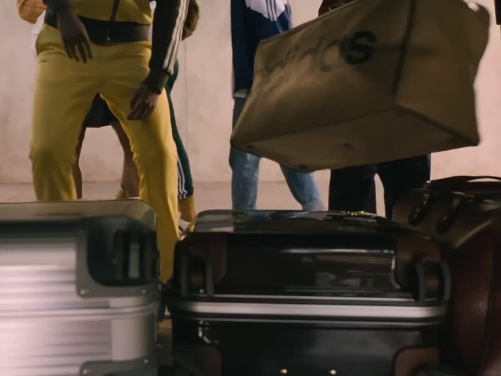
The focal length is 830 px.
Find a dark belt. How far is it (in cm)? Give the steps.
Location: (109, 30)
Endpoints: (44, 21), (148, 36)
Size in pixels = √((148 − 44)² + (36 − 21)²) = 105 px
Physical size ≈ 30.1 cm
Distance = focal length × physical size / size in pixels = 830 × 30.1 / 105 = 237.9 cm
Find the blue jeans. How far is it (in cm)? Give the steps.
Location: (252, 177)
Endpoints: (229, 155), (322, 209)
Size in pixels = √((322 − 229)² + (209 − 155)²) = 108 px
Physical size ≈ 42.3 cm
Distance = focal length × physical size / size in pixels = 830 × 42.3 / 108 = 325.1 cm
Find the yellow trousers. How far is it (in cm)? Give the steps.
Location: (72, 110)
Endpoints: (41, 31), (171, 275)
Size in pixels = √((171 − 41)² + (275 − 31)²) = 276 px
Physical size ≈ 79.5 cm
Distance = focal length × physical size / size in pixels = 830 × 79.5 / 276 = 239.1 cm
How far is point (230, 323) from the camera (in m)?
1.779
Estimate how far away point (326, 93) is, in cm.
192.3
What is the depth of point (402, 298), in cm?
177.0
